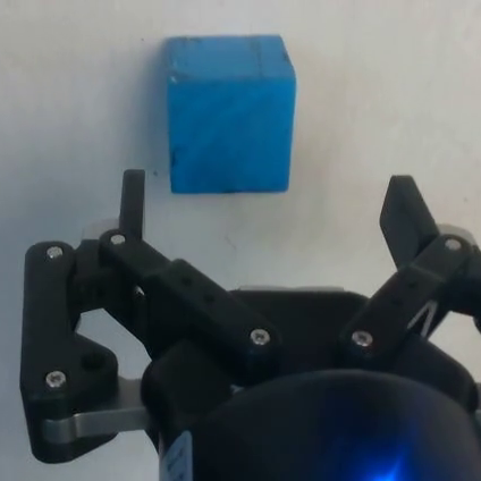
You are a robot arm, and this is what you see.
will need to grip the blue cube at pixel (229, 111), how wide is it I'd say 4.8 cm.
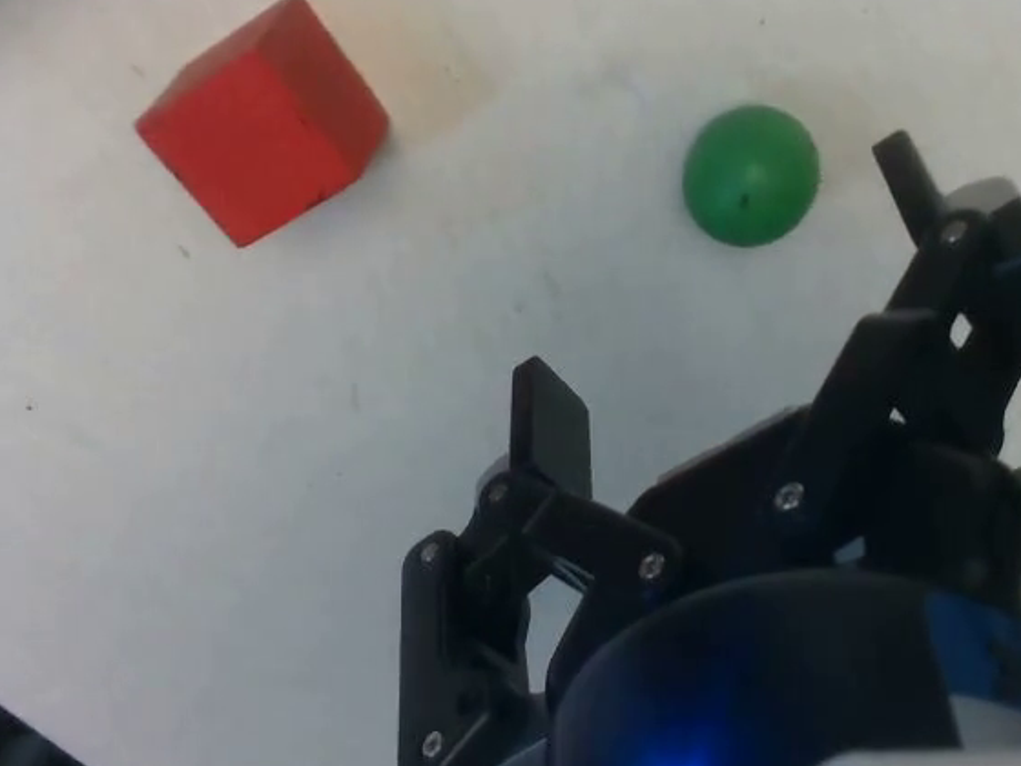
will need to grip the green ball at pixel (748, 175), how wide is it I'd say 4.3 cm.
